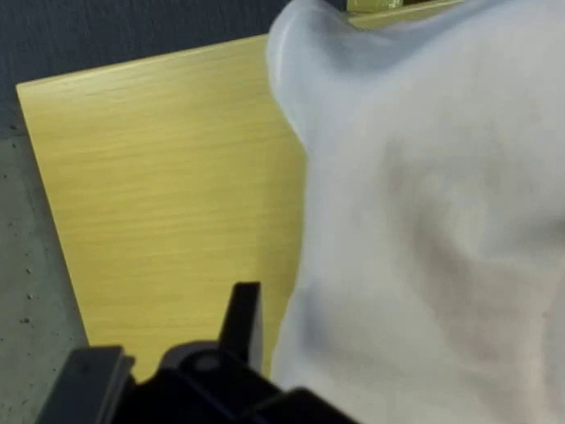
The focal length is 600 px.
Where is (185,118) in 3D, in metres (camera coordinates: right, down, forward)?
(-0.055, -0.053, 0.350)

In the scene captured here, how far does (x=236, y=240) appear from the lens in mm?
360

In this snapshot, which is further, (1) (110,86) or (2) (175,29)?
(2) (175,29)

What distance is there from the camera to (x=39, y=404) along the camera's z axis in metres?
0.386

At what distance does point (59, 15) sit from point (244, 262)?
3.473ft

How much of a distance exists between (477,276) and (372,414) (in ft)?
0.169

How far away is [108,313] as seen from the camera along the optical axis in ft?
1.334

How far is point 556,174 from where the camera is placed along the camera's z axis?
0.479 feet

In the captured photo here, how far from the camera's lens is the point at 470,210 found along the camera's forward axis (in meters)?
0.159

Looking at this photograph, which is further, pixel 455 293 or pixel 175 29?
pixel 175 29

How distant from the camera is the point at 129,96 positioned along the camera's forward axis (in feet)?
1.179

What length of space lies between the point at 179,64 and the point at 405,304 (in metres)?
0.228

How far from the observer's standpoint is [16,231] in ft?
1.261

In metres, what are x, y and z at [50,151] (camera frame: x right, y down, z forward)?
(-0.145, -0.038, 0.388)

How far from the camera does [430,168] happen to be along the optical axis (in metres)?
0.163

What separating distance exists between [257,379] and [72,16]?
49.75 inches

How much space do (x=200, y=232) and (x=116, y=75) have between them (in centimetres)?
10.3

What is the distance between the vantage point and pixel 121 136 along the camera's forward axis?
0.368 m

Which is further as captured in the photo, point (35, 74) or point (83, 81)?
point (35, 74)

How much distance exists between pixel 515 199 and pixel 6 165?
0.326 m

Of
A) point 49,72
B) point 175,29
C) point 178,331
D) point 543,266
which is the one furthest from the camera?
point 49,72

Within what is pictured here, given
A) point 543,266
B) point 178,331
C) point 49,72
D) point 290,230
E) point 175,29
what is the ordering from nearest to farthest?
point 543,266, point 290,230, point 178,331, point 175,29, point 49,72

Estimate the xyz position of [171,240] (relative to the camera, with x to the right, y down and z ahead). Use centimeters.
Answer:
(-6.8, 1.8, 37.5)
